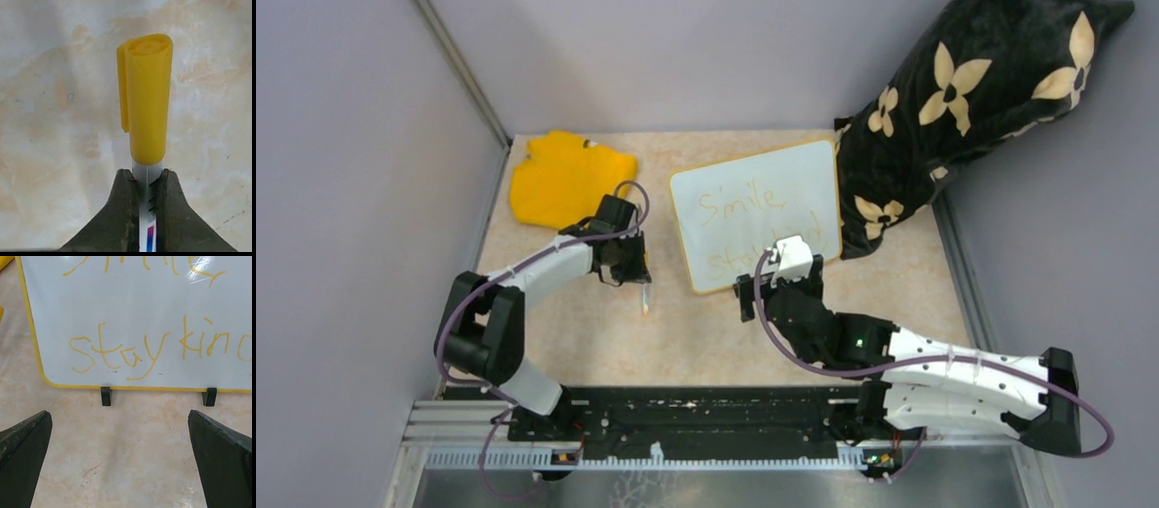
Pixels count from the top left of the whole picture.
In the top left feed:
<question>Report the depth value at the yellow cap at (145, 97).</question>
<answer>Estimated at 10.3cm.</answer>
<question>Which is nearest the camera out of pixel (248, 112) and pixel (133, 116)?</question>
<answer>That would be pixel (133, 116).</answer>
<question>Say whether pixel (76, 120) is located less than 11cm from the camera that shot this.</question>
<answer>Nope.</answer>
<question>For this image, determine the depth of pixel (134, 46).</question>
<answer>It's about 9.8cm away.</answer>
